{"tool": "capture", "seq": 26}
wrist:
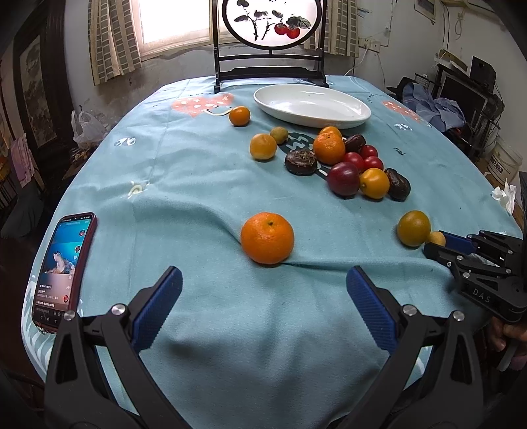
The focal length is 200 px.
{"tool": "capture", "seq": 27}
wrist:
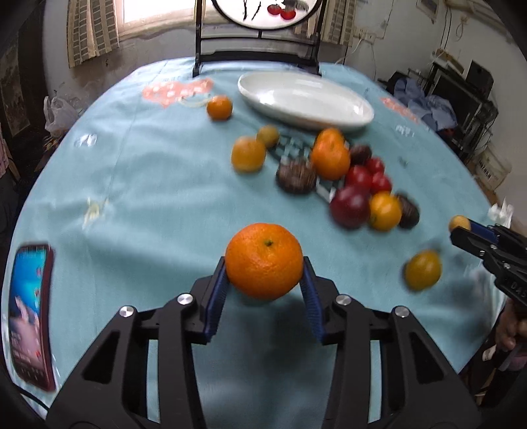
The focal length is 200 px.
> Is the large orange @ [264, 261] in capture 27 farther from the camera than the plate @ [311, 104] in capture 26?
No
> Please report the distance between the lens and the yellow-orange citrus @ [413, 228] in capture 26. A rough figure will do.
Approx. 6 inches
